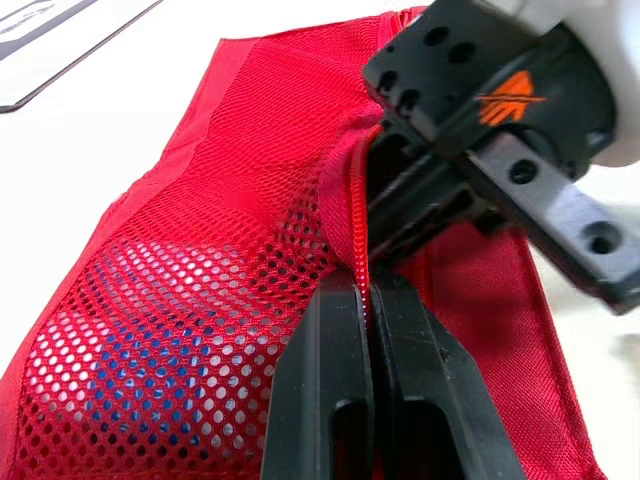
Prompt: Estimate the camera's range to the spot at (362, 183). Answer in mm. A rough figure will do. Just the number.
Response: 103

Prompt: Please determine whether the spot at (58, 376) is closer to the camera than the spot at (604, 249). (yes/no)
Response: no

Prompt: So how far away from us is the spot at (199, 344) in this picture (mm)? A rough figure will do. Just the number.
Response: 105

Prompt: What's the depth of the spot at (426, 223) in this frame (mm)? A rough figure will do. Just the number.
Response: 108

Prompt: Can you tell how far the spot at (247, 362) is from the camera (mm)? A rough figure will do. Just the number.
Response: 99

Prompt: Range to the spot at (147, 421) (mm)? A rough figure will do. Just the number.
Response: 97

